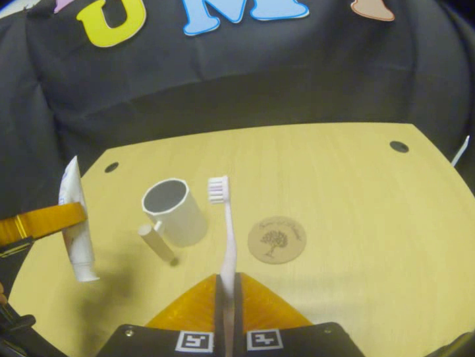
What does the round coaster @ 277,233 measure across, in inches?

around 3.5 in

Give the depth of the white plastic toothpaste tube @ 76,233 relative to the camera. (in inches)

around 7.7 in

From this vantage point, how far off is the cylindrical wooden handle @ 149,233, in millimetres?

around 240 mm

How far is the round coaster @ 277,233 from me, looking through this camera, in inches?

around 12.5 in

